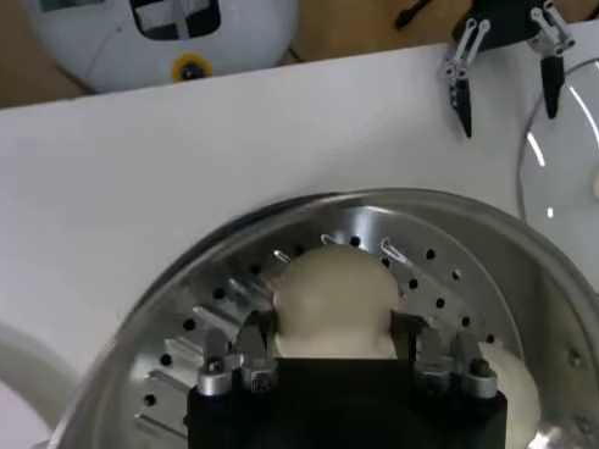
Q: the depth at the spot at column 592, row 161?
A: Around 47.0 cm
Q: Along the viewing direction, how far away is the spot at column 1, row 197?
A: Around 33.0 cm
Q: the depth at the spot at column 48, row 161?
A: Around 33.7 cm
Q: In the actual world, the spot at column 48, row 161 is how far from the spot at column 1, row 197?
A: Around 4.4 cm
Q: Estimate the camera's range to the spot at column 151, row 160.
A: Around 35.6 cm
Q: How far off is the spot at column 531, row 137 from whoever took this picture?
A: Around 44.6 cm
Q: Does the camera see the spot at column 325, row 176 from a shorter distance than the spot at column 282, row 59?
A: Yes
